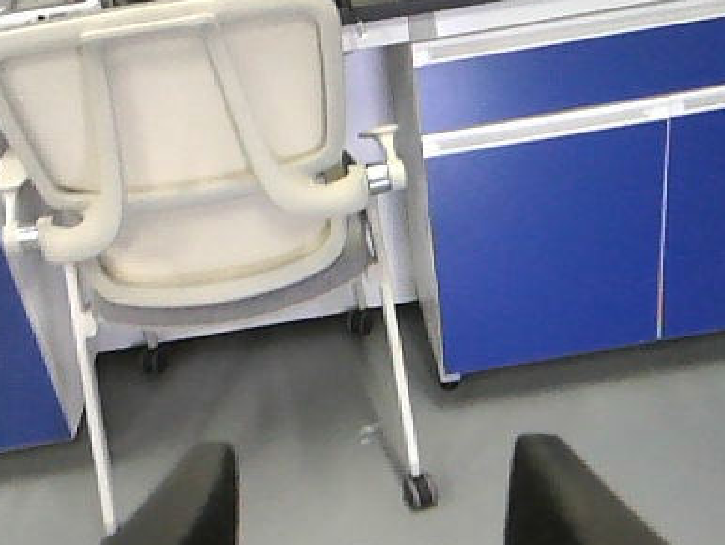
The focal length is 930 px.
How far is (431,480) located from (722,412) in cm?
52.7

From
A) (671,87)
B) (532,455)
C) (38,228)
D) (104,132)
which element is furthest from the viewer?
(671,87)

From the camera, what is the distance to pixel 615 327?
1.68 metres

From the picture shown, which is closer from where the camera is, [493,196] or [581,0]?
[581,0]

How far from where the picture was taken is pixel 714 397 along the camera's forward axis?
1648mm

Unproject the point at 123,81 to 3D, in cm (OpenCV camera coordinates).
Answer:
(-28.7, -22.9, 111.9)

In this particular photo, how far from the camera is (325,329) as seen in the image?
78.88 inches

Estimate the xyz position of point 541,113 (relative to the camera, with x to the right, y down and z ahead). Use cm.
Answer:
(28.0, -24.8, 144.3)

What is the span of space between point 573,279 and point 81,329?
82.3 centimetres

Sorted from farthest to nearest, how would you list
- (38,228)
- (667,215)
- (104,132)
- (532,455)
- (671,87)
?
(667,215)
(671,87)
(38,228)
(104,132)
(532,455)

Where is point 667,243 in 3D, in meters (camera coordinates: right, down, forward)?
(0.525, -0.050, 1.591)

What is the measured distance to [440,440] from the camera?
1.65 m

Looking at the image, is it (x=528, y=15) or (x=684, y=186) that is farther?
(x=684, y=186)

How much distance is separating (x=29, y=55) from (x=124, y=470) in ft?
2.83

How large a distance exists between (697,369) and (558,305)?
0.31 metres

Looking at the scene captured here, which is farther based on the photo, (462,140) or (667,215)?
(667,215)

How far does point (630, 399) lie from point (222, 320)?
770mm

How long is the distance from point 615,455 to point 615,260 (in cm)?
33.2

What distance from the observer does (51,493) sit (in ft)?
5.44

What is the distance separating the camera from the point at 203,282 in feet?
4.34

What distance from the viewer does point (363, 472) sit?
1608 millimetres

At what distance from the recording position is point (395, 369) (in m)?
1.52

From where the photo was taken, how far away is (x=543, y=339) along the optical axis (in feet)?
5.50
